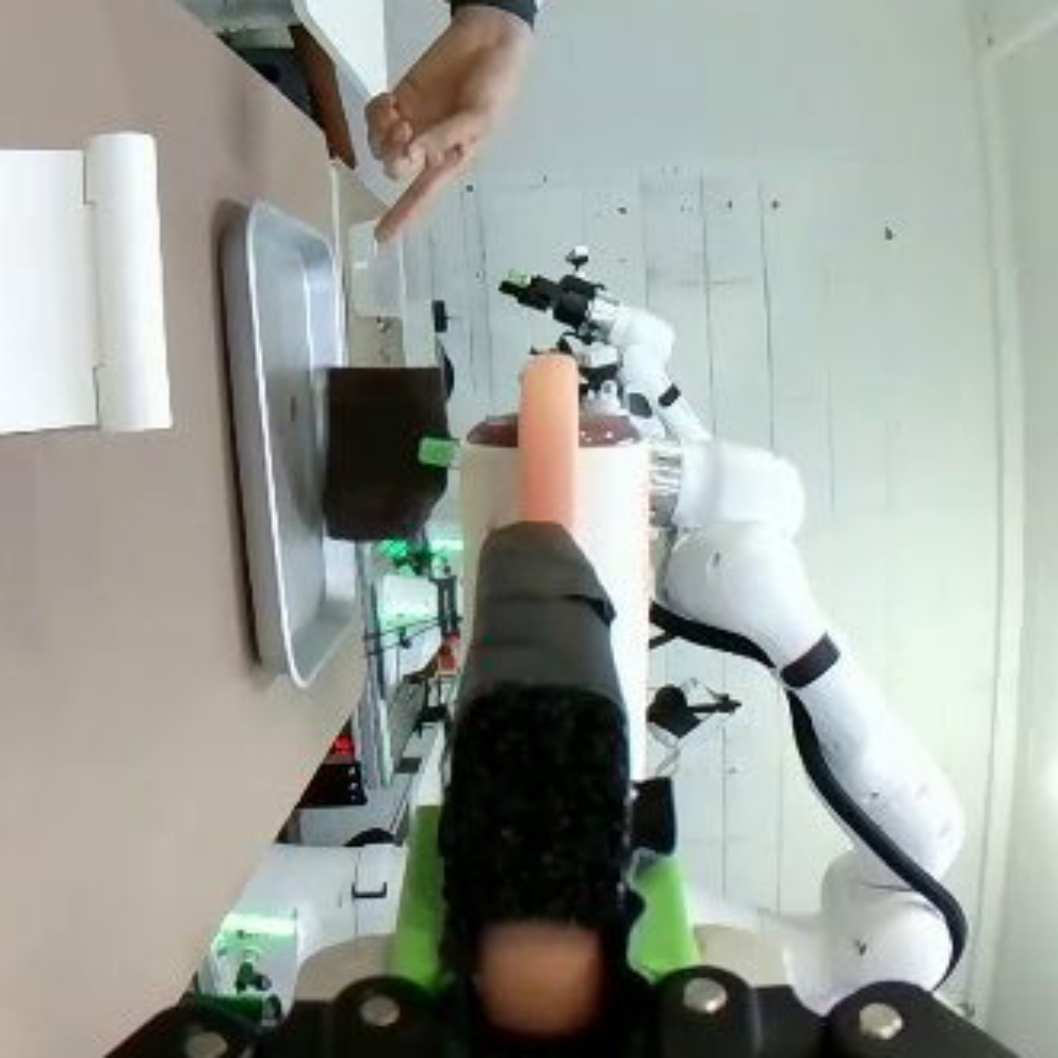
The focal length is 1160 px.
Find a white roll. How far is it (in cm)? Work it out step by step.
Location: (119, 161)
Endpoints: (118, 135), (135, 429)
Size in pixels = √((135 − 118)² + (429 − 135)²) = 294 px
Real size ≈ 10.6 cm
Depth = focal length × real size ÷ size in pixels = 1160 × 10.6 ÷ 294 = 41.8 cm
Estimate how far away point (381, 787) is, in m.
2.396
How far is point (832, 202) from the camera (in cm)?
372.0
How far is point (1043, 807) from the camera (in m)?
3.433
